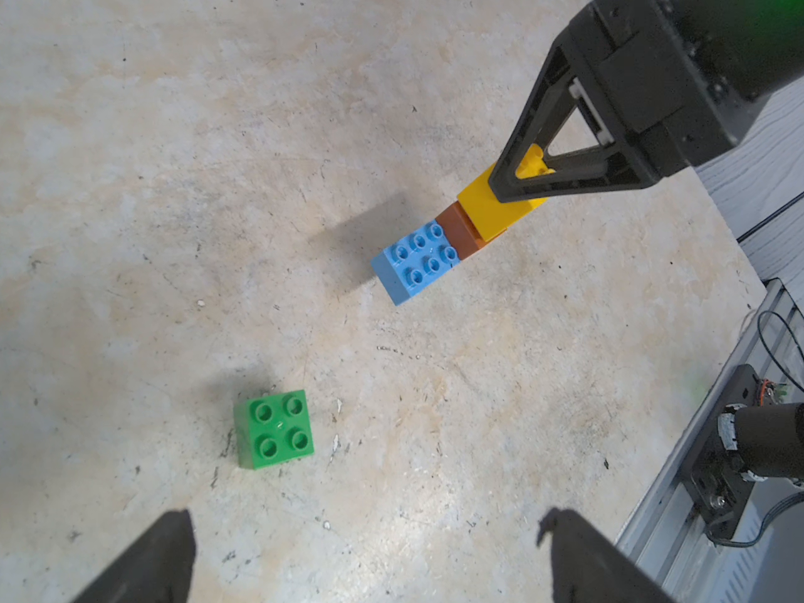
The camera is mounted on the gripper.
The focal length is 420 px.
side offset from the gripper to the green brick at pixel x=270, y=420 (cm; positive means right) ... -4.4
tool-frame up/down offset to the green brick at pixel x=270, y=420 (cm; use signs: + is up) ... -6.4
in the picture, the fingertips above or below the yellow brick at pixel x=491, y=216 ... below
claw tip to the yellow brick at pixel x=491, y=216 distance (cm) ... 18.8
